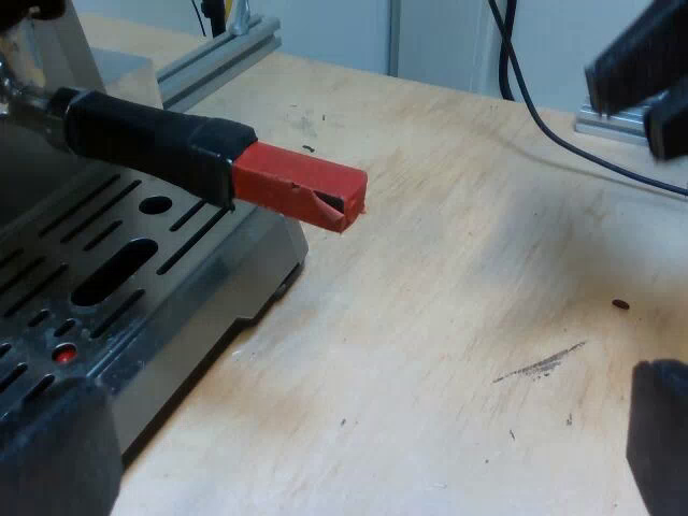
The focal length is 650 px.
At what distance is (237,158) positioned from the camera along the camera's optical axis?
23.7cm

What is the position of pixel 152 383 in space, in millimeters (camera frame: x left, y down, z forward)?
(94, 51, 306)

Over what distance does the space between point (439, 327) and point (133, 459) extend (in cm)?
18.2

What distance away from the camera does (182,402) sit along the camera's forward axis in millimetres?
345

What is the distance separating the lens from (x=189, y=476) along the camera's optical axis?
0.312 m

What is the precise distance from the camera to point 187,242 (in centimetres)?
35.7

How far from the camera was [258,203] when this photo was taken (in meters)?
0.242

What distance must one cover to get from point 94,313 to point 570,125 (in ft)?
1.451

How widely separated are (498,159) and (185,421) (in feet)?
1.097

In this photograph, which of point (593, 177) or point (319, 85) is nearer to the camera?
point (593, 177)

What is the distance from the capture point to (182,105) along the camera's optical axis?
0.590 m

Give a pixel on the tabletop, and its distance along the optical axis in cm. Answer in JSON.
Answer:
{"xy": [452, 355], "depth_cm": 37.2}

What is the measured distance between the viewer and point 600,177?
1.694 feet

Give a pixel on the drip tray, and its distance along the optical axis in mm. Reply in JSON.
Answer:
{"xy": [129, 258], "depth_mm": 354}

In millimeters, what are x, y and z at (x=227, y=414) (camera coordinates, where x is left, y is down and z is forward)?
(65, 73, 339)

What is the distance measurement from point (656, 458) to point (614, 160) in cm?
47.2

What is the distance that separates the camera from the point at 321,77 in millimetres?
656

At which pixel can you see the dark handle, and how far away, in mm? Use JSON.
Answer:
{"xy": [151, 140], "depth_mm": 246}

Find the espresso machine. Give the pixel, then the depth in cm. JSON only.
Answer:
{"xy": [231, 269], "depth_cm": 35.1}

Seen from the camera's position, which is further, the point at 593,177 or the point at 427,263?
the point at 593,177

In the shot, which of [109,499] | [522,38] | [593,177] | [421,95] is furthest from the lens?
[522,38]
